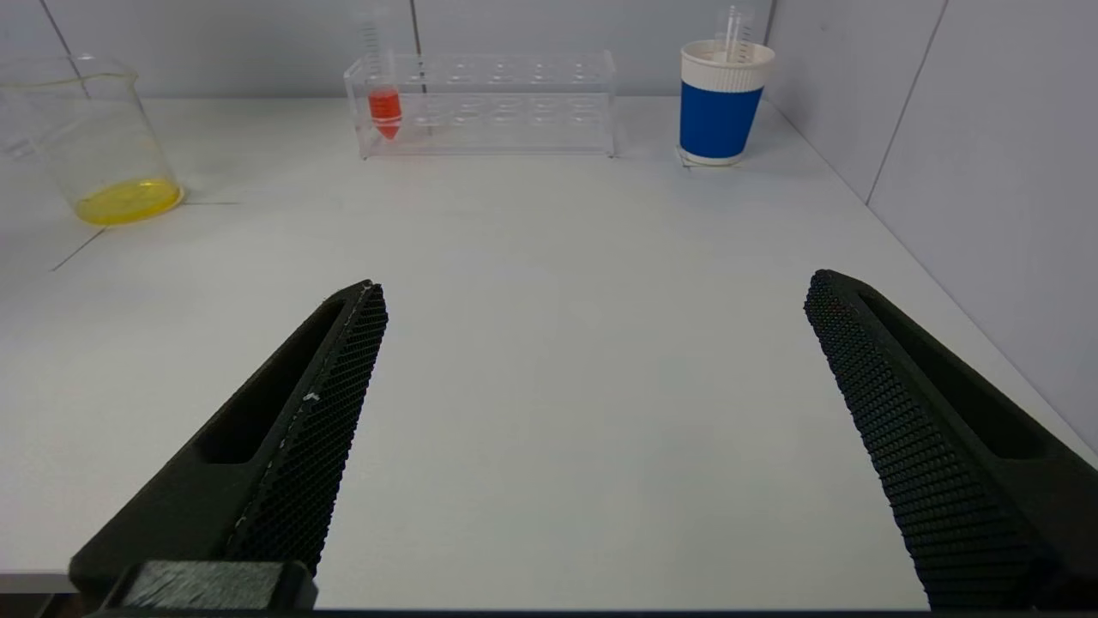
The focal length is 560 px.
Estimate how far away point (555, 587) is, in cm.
21.2
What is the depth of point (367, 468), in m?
0.255
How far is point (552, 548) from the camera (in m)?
0.225
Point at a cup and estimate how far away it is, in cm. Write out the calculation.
Location: (722, 84)
Opposite edges: (725, 165), (727, 61)
Apparent span = √((727 − 725)² + (165 − 61)²) = 104 px
Actual span ≈ 8.9 cm
Depth = focal length × actual span / apparent span = 560 × 8.9 / 104 = 47.9 cm
